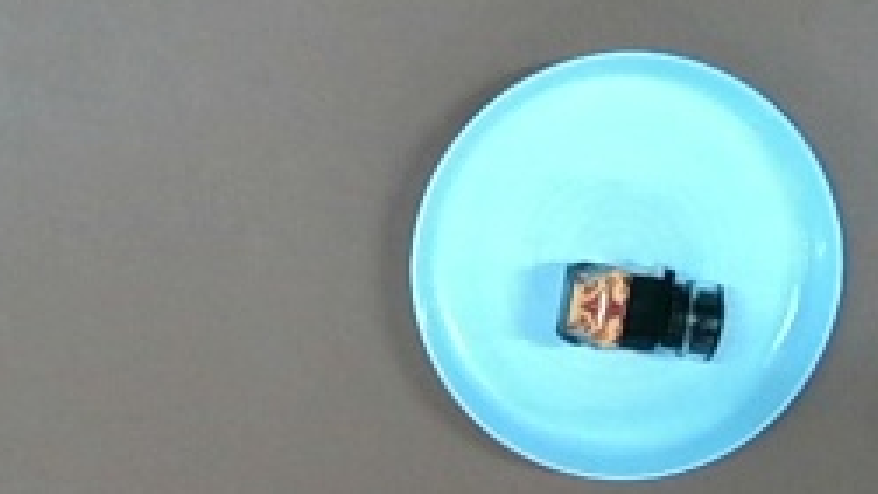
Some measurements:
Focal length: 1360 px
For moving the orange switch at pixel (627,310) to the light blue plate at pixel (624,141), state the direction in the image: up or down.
up

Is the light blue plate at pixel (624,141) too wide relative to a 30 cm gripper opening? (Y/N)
N

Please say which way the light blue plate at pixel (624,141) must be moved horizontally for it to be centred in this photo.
left

